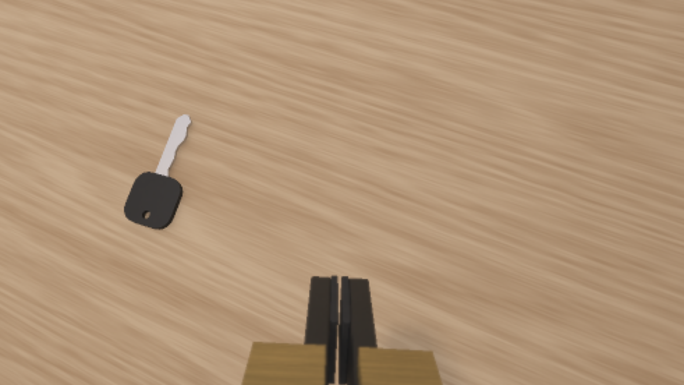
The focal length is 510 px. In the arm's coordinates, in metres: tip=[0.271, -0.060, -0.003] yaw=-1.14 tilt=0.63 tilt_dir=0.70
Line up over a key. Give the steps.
Key: pixel (159, 184)
Where the gripper would land, going straight down: (356, 316)
Error right in the image ≈ -0.095 m
Error up in the image ≈ 0.058 m
Image right, in the arm's axes = (cos(yaw), sin(yaw)) = (cos(-1.14), sin(-1.14)) = (0.418, -0.909)
Image up, in the arm's axes = (-sin(yaw), cos(yaw)) = (0.909, 0.418)
Move = error right × image right + error up × image up = -0.095 × (0.418, -0.909) + 0.058 × (0.909, 0.418) = (0.013, 0.111) m
Target = tip + move = (0.271, -0.060) + (0.013, 0.111) = (0.284, 0.051) m
Length of the move = √(0.013² + 0.111²) = 0.112 m
Lined up before moving (within 0.02 m)? 0.112 ≥ 0.02, so no
